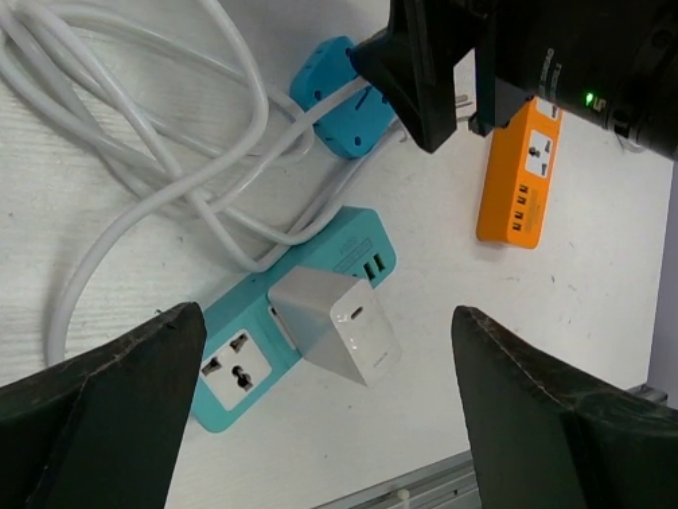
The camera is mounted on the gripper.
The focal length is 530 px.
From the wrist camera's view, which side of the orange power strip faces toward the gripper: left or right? left
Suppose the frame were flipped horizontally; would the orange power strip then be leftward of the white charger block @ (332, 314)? yes
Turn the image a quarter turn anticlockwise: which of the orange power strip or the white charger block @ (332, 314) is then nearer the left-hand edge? the orange power strip
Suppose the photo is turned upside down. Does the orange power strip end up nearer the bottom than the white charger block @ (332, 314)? yes
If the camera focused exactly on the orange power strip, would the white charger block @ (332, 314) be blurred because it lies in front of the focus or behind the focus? in front of the focus
